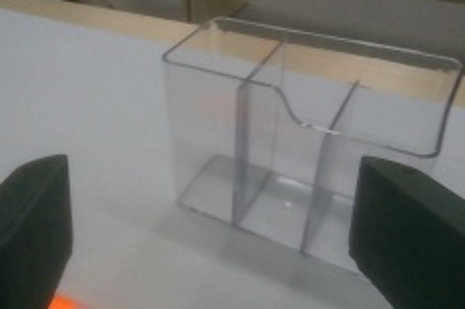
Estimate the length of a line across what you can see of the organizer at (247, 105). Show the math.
Actual size ≈ 11.4 cm
Edges: (275, 239), (318, 35)
Size in pixels = √((318 − 275)² + (239 − 35)²) = 208 px
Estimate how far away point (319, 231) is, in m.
0.228
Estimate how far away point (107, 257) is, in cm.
24.9
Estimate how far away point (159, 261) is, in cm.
24.5
